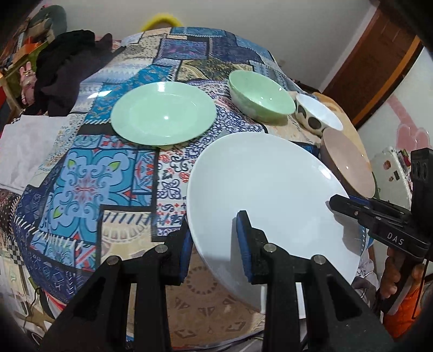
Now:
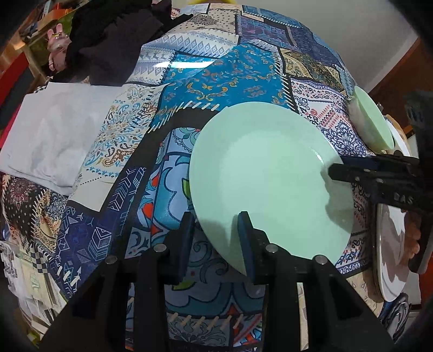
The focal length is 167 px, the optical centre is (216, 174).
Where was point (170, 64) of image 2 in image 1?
[98, 94]
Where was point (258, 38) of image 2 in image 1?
[166, 56]
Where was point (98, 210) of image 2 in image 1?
[38, 186]
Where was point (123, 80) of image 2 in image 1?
[69, 111]
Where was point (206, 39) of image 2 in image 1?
[125, 68]
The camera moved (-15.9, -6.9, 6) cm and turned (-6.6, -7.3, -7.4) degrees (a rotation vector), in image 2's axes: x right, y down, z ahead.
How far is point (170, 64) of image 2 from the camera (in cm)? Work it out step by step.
Match in image 1: (98, 94)
Lens distortion: too large to triangulate
Depth ≈ 29.1 cm
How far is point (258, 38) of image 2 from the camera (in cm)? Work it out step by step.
Match in image 1: (166, 56)
Lens distortion: too large to triangulate
Depth ≈ 30.0 cm
